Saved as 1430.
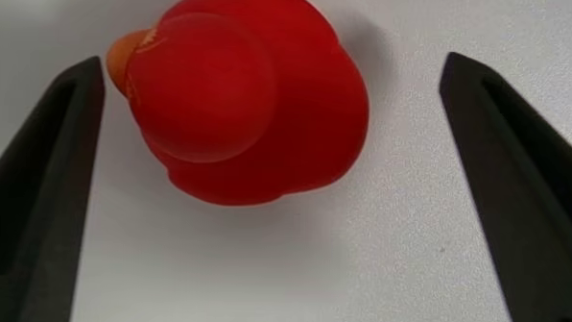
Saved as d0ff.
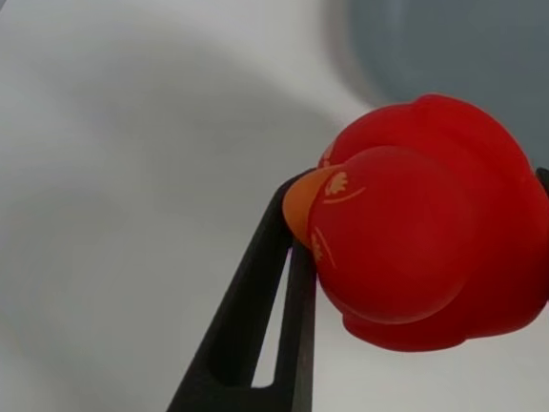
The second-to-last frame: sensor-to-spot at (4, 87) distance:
5.7 inches
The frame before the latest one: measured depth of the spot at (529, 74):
6.0 inches
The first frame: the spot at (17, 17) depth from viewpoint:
5.6 inches
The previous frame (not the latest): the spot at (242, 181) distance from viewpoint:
5.1 inches
